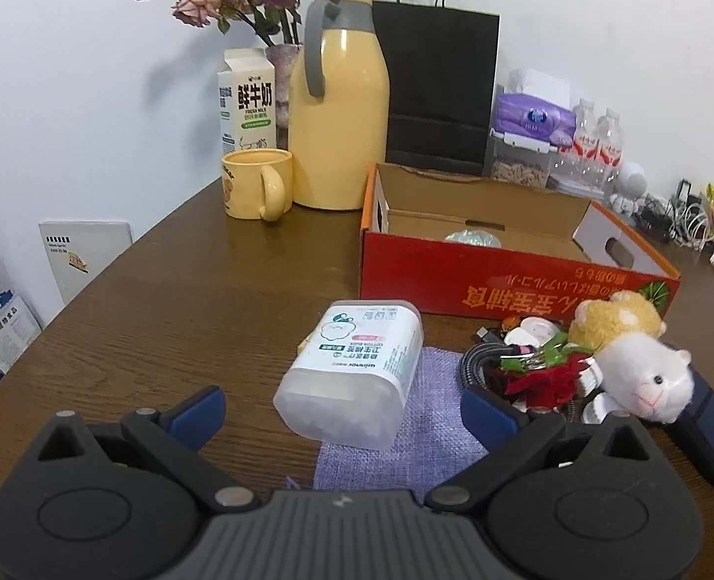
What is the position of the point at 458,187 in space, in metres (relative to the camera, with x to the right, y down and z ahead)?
(0.135, -0.135, 0.462)

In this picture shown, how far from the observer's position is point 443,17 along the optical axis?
45.1 centimetres

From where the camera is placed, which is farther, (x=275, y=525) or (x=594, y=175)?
(x=594, y=175)

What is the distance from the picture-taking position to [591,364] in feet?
0.681

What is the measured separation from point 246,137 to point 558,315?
1.606 feet

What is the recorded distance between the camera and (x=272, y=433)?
0.660 feet

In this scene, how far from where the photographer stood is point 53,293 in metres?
0.997

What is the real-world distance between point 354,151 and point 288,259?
182 mm

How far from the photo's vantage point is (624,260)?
0.360 meters

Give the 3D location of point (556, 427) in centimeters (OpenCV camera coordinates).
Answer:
(5.3, 3.6, 8.2)

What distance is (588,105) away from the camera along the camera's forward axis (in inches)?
21.49

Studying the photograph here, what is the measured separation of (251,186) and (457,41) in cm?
39.2

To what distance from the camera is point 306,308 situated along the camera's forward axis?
306 mm

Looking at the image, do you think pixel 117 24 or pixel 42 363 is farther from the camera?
pixel 117 24

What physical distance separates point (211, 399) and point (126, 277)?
11.34 inches

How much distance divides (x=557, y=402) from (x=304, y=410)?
0.151 meters

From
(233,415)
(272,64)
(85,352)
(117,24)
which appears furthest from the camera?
(117,24)

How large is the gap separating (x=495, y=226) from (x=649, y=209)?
471mm

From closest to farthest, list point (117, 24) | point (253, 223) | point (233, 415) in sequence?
point (233, 415) < point (253, 223) < point (117, 24)

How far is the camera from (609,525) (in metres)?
0.042

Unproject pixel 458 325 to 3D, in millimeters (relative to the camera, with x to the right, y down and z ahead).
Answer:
(83, 29, 295)

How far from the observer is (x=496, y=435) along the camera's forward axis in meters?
0.106

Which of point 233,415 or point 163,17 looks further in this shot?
point 163,17
